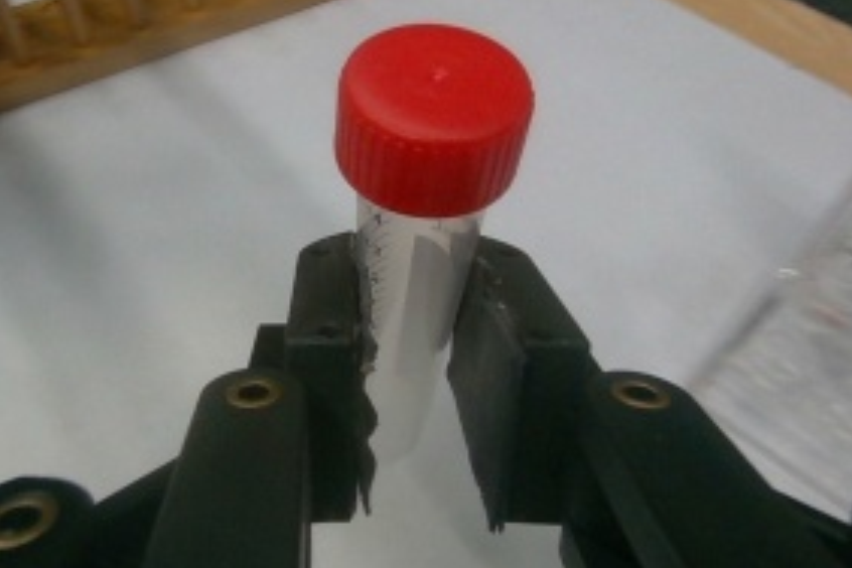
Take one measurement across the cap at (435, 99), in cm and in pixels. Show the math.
Real size ≈ 1.9 cm
Opposite edges: (427, 216), (441, 27)
Apparent size = √((441 − 427)² + (216 − 27)²) = 190 px
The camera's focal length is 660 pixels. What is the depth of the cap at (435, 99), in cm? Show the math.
Distance from the camera = focal length × real size ÷ apparent size = 660 × 1.9 ÷ 190 = 6.6 cm
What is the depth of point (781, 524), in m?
0.05
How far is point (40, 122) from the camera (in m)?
0.32
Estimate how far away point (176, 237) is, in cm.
27.8
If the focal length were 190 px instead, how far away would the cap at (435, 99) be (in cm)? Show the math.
Distance from the camera = focal length × real size ÷ apparent size = 190 × 1.9 ÷ 190 = 1.9 cm
